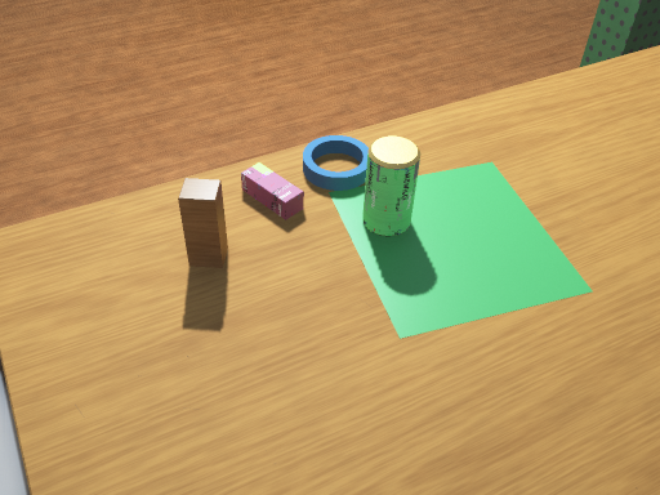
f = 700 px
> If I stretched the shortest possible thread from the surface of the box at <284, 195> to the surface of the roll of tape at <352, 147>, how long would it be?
5 cm
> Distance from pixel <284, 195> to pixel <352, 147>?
16 cm
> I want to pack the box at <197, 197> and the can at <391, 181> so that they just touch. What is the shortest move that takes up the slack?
19 cm
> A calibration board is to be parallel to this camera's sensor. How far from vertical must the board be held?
45°
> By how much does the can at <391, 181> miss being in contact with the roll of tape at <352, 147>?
5 cm
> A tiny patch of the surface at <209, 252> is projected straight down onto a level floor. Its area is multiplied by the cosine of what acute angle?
90°
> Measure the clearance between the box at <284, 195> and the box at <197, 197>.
9 cm
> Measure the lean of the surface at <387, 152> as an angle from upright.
90°
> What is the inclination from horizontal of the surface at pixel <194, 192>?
2°
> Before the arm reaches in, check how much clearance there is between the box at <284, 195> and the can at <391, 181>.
8 cm
